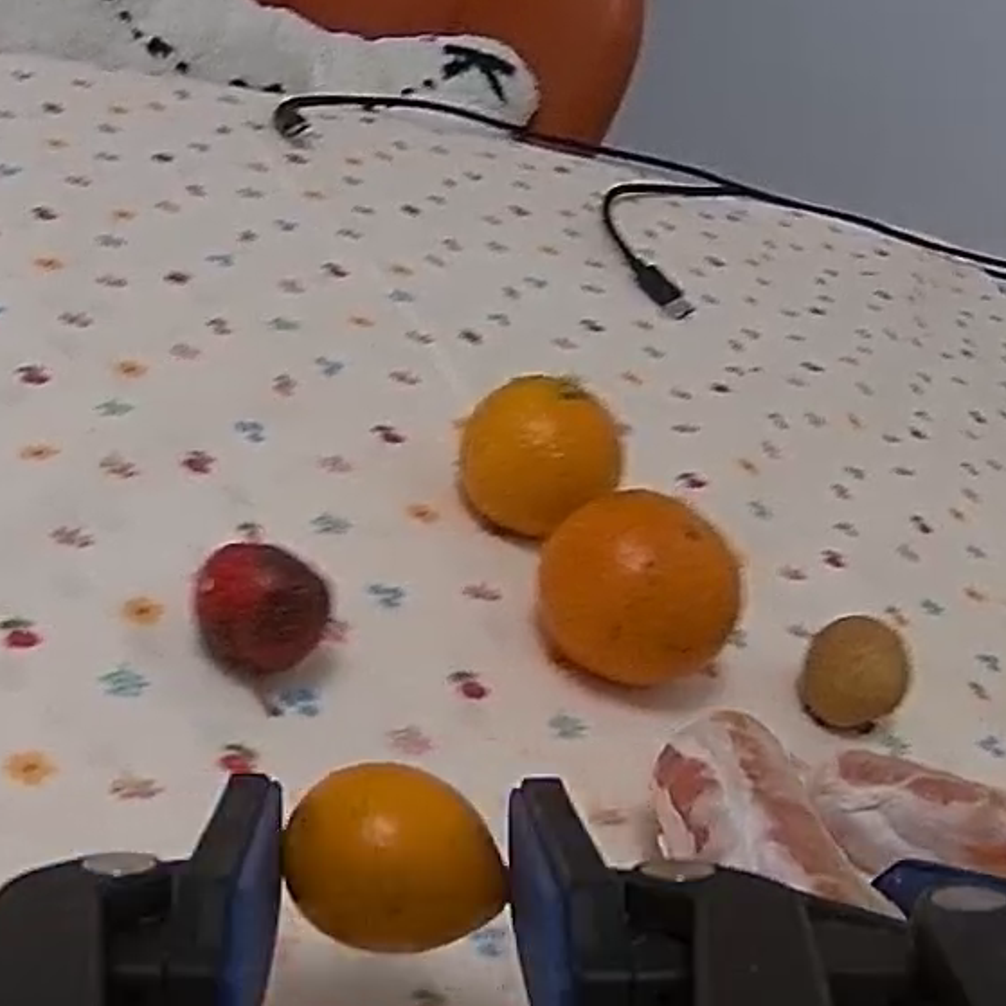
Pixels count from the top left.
### Which way would a fan aimed from the small orange fruit located at (641, 585) at the brown round fruit located at (861, 675) push the air, left or right as seen by the camera?
right

### If the brown round fruit located at (861, 675) were nudged slightly to the left from the camera's view, would the brown round fruit located at (861, 675) and the small orange fruit located at (641, 585) end up further apart or closer together?
closer together

